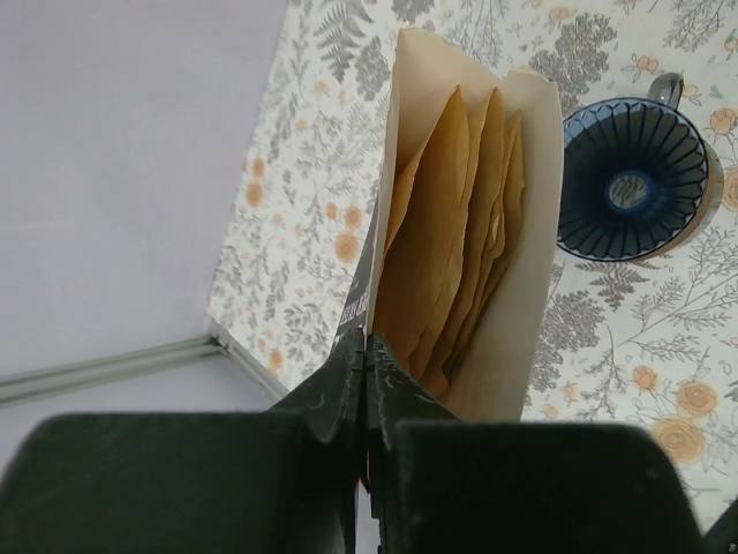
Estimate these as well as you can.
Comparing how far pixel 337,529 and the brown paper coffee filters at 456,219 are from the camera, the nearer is pixel 337,529.
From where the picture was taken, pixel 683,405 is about 15 inches away.
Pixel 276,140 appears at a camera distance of 26 inches.
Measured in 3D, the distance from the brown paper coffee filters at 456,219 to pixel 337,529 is 5 inches.
